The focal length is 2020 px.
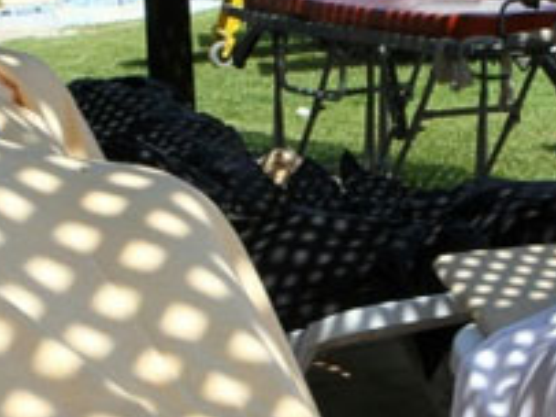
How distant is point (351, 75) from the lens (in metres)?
15.6

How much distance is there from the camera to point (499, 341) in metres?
3.64

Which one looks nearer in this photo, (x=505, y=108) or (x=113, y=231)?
(x=113, y=231)

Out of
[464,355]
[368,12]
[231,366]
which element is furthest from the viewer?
[368,12]

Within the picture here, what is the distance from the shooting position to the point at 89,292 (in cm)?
249

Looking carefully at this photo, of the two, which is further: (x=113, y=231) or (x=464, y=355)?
(x=464, y=355)

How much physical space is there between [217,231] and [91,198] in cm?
17

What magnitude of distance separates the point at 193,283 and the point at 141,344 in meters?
0.13

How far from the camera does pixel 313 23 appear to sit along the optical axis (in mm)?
8742

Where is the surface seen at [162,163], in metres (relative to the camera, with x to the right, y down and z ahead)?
(-0.32, -0.12, 5.66)

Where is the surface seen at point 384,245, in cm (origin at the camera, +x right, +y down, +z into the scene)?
(24, 8, 457)

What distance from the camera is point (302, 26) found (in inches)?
349

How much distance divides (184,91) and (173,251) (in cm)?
554

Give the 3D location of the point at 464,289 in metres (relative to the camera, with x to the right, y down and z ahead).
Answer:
(0.38, 0.17, 4.12)

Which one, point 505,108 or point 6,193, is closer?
point 6,193

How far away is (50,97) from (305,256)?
3.68 feet

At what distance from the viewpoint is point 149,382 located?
2400mm

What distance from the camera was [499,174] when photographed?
34.0ft

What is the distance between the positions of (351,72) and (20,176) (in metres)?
13.2

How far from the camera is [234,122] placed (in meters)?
12.7

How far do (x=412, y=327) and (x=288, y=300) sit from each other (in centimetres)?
33

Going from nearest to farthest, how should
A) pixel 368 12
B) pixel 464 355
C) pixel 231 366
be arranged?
pixel 231 366 < pixel 464 355 < pixel 368 12

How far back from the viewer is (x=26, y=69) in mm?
3601
